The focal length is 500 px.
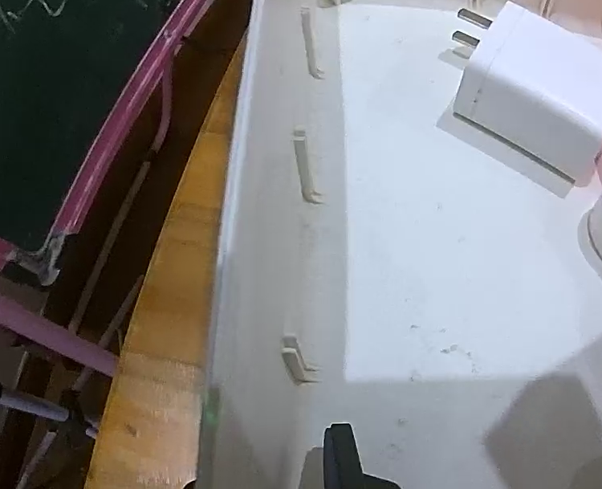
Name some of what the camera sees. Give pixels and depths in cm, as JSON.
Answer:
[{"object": "white charger", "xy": [533, 99], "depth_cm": 15.9}]

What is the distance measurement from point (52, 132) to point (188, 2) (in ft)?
0.66

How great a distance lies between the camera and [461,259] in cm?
15.8

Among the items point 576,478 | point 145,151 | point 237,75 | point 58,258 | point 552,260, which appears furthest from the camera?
point 145,151

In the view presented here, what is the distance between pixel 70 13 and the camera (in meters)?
0.32

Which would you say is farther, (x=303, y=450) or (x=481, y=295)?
(x=481, y=295)

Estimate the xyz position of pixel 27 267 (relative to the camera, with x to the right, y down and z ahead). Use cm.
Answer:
(-19.2, 1.1, 31.0)

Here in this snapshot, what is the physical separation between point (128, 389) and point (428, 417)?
9.4 cm

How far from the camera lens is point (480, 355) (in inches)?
5.62

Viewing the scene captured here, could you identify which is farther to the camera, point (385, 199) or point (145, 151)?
point (145, 151)

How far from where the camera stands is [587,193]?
16.7cm

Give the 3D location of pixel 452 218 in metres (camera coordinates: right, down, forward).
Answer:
(0.052, -0.010, 0.165)

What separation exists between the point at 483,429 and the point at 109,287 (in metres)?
0.81

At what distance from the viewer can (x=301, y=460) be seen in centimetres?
12.9

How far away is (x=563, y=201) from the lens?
16.7 cm

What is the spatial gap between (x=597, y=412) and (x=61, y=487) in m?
0.83

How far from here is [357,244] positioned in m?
0.16

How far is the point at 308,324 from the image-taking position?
0.476 ft
